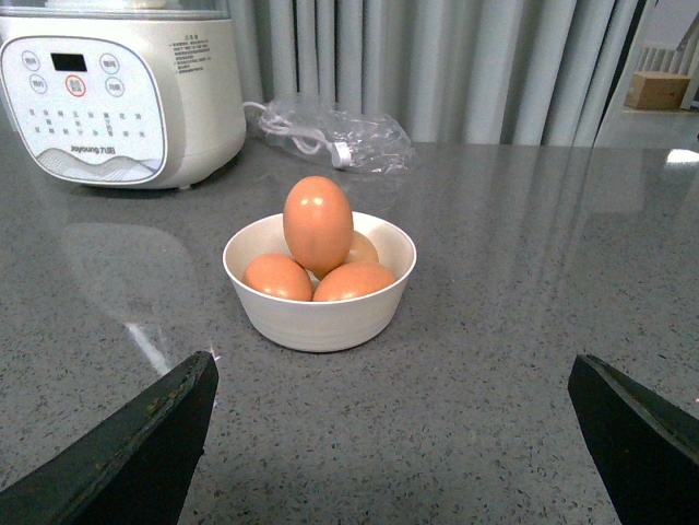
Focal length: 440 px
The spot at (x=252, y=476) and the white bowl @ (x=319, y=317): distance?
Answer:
8.0 cm.
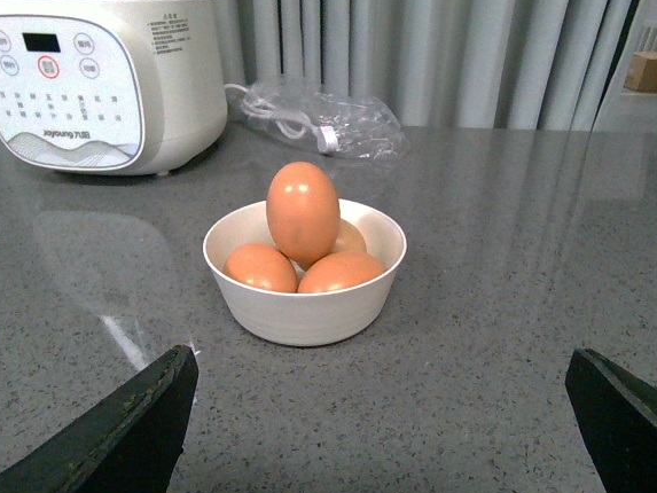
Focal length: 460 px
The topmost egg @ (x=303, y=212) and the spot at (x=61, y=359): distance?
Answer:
15.4 cm.
